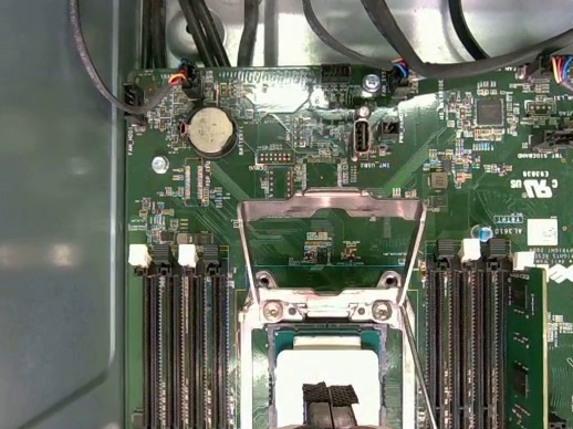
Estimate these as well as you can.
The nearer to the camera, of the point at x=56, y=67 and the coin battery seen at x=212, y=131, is the point at x=56, y=67.
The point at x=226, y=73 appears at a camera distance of 0.20 m.
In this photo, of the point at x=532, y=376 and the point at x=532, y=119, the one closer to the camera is the point at x=532, y=376.
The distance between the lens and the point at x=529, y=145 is 0.19 m.
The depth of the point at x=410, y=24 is 0.21 m.
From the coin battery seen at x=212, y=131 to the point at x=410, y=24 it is 0.11 m.
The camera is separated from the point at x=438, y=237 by 0.19 m.
